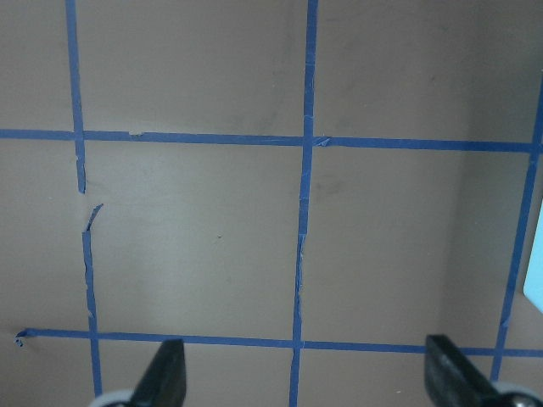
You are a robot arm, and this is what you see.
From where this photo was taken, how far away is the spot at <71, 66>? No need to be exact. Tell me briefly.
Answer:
The spot at <71, 66> appears at a camera distance of 41cm.
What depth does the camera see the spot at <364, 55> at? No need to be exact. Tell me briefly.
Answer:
The spot at <364, 55> lies at roughly 40cm from the camera.
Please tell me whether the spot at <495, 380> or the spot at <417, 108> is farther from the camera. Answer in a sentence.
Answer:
Of the spot at <495, 380> and the spot at <417, 108>, the camera is farther from the spot at <495, 380>.
